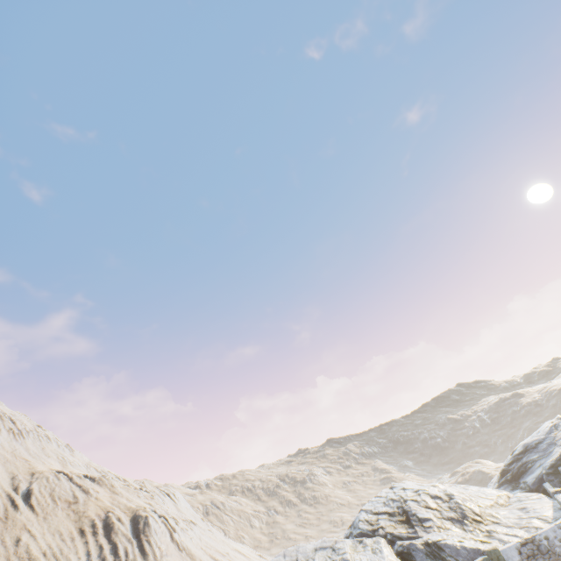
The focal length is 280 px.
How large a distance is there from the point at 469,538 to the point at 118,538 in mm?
35912

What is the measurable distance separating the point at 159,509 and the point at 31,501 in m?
15.6

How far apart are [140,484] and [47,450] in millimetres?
23181

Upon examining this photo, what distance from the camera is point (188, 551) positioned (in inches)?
1323

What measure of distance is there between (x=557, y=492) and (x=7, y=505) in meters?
55.2

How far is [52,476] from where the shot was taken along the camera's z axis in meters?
40.8

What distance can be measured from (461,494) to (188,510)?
6478 cm

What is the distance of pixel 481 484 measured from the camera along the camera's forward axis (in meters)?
69.6

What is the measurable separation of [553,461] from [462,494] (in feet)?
27.3

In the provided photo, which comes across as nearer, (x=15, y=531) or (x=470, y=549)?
(x=470, y=549)

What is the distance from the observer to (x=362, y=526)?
22.6m

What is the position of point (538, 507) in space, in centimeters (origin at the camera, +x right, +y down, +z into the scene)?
(1963, 1730, 2133)

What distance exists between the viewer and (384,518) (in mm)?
23328

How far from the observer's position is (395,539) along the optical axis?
20.5 meters

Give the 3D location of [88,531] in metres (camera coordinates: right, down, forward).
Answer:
(-22.19, 29.10, 32.50)

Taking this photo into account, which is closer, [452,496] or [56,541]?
[452,496]

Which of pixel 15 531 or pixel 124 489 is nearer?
pixel 15 531

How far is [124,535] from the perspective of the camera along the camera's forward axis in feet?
107

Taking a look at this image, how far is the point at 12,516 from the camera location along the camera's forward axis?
31922 millimetres

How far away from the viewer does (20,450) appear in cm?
4747

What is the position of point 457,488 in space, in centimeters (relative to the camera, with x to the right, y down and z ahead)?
(1864, 2198, 2961)

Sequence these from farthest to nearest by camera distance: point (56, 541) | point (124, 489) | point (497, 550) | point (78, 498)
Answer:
1. point (124, 489)
2. point (78, 498)
3. point (56, 541)
4. point (497, 550)

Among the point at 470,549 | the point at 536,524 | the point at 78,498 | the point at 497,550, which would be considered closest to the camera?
the point at 497,550
